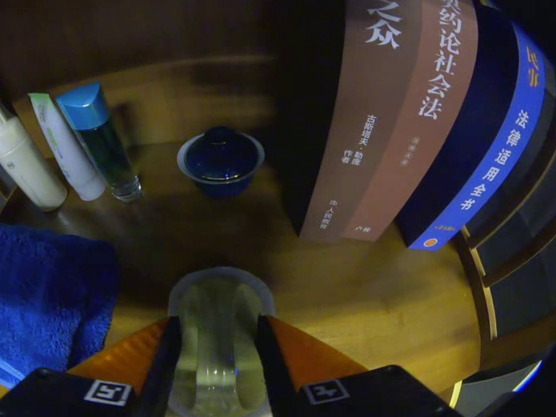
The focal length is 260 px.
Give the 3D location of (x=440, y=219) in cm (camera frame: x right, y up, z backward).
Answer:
(13.9, -0.9, -18.9)

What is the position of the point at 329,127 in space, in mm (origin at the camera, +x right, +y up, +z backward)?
(29, 49, -134)

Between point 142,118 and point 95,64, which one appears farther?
point 142,118

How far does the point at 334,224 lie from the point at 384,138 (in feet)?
0.306

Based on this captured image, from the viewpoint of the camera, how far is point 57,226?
204 mm

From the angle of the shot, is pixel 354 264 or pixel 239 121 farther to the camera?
pixel 239 121

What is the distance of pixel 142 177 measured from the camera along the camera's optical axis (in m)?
0.258

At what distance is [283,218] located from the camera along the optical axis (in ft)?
0.789

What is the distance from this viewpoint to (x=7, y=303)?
0.089m

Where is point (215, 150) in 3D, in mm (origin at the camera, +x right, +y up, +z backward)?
(-52, 57, -216)

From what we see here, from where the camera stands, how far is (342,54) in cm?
9.7

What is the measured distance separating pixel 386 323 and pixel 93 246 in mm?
233

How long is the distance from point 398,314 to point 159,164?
0.298 m

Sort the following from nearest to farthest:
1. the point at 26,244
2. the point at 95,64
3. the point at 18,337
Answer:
the point at 18,337 < the point at 26,244 < the point at 95,64

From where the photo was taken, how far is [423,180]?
0.203 metres

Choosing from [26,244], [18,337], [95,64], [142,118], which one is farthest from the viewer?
[142,118]

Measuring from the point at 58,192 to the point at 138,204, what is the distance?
4.12 inches

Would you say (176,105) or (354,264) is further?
(176,105)

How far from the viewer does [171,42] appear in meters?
0.189

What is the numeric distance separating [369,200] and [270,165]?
135 mm

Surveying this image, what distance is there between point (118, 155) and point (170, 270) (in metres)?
0.123

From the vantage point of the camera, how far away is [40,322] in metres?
0.094

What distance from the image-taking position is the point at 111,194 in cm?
24.0
